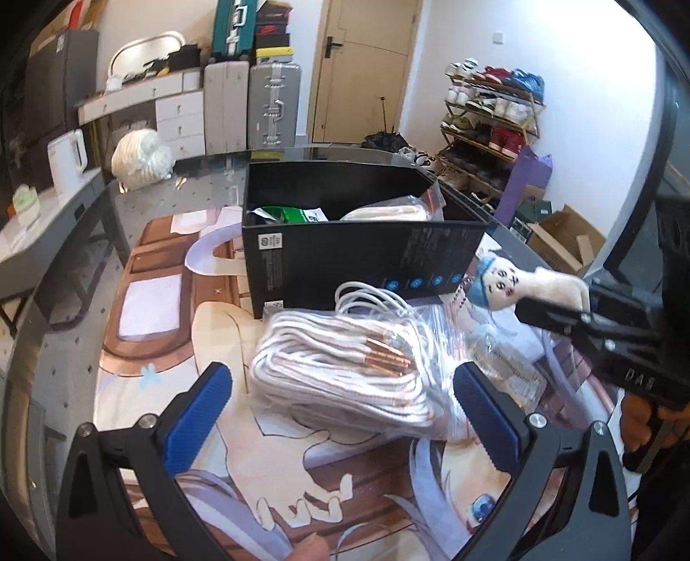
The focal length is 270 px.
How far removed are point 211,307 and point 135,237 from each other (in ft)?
0.556

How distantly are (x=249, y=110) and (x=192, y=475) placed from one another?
192.4cm

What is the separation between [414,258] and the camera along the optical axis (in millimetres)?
183

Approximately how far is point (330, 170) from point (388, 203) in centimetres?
6.4

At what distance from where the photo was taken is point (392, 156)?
0.600 metres

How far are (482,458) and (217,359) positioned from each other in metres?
0.179

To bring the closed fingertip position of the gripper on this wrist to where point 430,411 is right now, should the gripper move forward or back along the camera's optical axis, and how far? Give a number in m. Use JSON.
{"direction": "back", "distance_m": 0.019}

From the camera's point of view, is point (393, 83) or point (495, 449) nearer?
point (495, 449)

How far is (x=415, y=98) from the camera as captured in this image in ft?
6.665

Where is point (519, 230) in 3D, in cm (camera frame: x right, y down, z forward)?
(95.3, -30.8, 118.5)

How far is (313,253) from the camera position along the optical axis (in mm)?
153

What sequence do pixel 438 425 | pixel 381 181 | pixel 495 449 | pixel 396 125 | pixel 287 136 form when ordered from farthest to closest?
pixel 396 125, pixel 287 136, pixel 381 181, pixel 438 425, pixel 495 449

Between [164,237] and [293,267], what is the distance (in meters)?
0.188

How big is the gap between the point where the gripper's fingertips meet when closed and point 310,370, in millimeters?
18

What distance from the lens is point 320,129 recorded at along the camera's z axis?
2.138m

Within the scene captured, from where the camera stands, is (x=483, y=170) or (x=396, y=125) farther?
(x=396, y=125)

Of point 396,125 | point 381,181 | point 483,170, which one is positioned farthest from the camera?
point 396,125

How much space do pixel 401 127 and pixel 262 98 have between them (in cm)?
151.9

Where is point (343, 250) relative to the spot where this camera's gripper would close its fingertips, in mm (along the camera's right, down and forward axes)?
(0, -57, 27)

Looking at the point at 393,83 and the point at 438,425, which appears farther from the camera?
the point at 393,83

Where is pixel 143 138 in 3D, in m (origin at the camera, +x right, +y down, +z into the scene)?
(-0.337, -0.250, 0.296)

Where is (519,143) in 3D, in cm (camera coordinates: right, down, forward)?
(99.1, -80.7, 108.2)

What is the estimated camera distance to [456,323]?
0.204 meters

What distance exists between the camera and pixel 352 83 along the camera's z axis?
1878 millimetres

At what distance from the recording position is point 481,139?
4.295 ft

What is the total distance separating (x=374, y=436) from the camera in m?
0.131

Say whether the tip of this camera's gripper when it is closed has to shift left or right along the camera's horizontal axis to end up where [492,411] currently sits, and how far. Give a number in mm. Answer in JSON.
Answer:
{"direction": "right", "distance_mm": 52}
